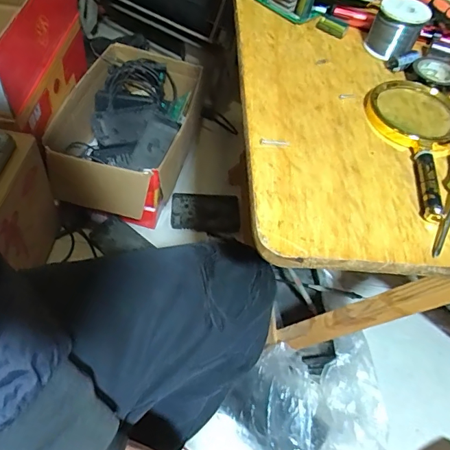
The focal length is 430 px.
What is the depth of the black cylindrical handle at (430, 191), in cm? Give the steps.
Edge pixels: (423, 149), (434, 222)
Real size: about 6.3 cm
Size in pixels = sqrt((434 - 423)^2 + (222 - 149)^2) = 74 px
Distance from the camera = focal length * real size / size in pixels = 430 * 6.3 / 74 = 36.6 cm
